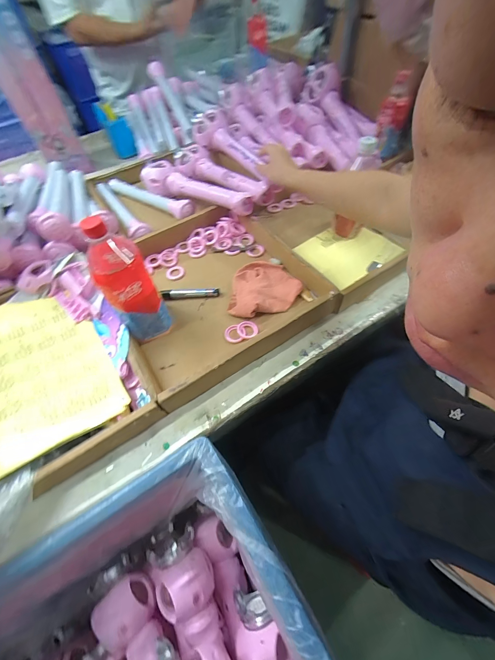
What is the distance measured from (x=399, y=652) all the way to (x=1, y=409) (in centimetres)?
113.2

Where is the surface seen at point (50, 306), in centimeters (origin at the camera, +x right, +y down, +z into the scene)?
(-37.3, -4.5, 52.2)

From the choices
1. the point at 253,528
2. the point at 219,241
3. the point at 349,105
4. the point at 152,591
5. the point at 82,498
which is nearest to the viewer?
the point at 253,528

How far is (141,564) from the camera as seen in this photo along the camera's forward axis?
1.656 ft

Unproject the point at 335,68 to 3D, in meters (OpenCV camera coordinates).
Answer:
(0.239, -0.711, 0.748)

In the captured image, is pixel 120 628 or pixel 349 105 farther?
pixel 349 105

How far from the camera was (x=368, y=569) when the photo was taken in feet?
1.363

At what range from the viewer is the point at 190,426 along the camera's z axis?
1.381 ft

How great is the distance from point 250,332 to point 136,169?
2.118 feet

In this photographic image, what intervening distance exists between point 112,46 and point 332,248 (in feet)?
3.739

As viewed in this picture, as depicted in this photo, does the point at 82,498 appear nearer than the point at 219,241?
Yes

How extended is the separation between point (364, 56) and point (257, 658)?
127.8 cm

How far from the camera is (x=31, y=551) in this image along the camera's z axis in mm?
326

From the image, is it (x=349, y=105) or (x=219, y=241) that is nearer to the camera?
(x=219, y=241)

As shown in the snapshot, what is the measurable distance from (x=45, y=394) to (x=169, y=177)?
58.1cm

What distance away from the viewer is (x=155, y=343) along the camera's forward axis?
0.502 m

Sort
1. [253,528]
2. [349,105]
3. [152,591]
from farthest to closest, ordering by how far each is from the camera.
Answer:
[349,105], [152,591], [253,528]

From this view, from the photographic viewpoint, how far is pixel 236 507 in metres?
0.340

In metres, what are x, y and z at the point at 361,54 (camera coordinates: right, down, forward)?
(0.305, -0.739, 0.738)

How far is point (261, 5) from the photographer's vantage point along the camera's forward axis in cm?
132.4

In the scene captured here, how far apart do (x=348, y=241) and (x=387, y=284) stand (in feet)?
0.452

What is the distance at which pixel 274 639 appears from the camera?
389mm

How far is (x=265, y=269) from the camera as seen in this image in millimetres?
571
